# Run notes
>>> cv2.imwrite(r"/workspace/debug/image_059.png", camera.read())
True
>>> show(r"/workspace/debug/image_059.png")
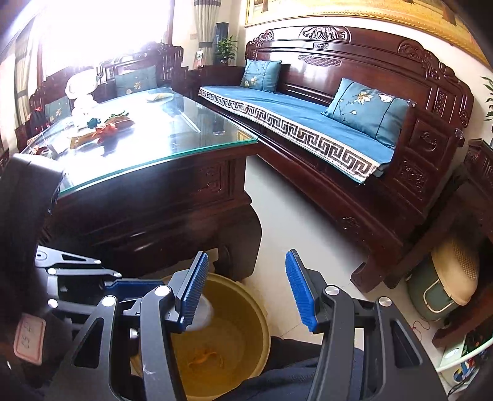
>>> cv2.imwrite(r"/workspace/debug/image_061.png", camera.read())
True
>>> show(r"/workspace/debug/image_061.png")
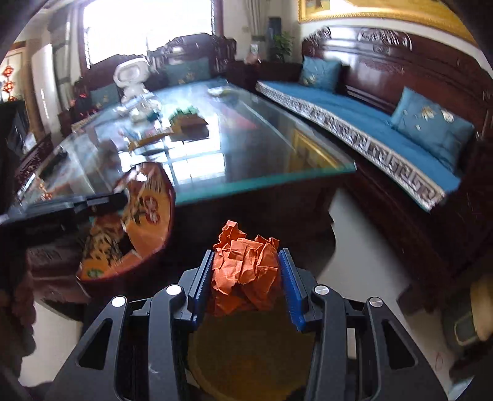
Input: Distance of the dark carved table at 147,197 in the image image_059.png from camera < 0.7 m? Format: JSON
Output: {"value": true}
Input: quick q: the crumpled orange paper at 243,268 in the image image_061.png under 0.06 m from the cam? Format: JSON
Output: {"value": false}
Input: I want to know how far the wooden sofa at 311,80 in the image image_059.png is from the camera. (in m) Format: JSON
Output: {"value_m": 1.132}
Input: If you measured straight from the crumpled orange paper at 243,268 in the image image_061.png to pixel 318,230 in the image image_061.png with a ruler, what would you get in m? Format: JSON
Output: {"value_m": 0.314}
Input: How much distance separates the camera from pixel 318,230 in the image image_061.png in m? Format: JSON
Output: {"value_m": 0.374}
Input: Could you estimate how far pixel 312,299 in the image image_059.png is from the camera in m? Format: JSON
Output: {"value_m": 0.070}
